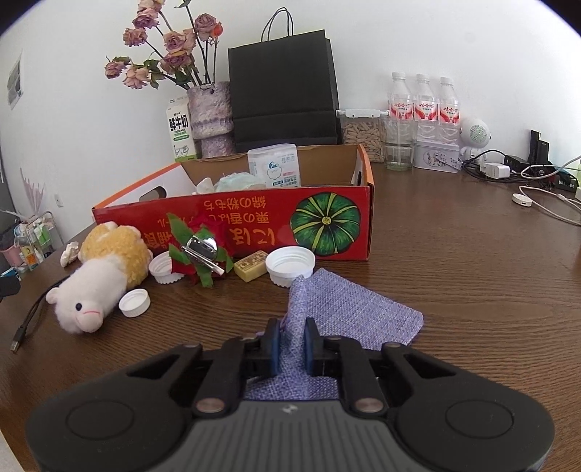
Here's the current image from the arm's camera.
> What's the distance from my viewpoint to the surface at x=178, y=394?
0.062 meters
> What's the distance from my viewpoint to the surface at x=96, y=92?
0.728 meters
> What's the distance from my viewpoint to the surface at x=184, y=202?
0.232 meters
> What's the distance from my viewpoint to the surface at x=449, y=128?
0.507 meters
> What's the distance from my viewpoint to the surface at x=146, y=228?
0.261 meters
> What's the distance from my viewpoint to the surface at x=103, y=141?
0.848 meters
